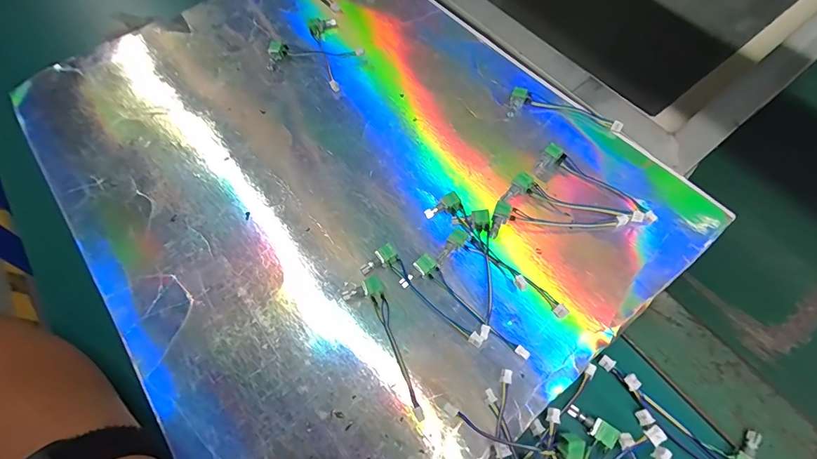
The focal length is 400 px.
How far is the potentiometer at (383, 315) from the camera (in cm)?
25.2
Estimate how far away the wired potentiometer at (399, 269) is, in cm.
26.2
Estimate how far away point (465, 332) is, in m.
0.251
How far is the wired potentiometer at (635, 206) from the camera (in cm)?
29.8
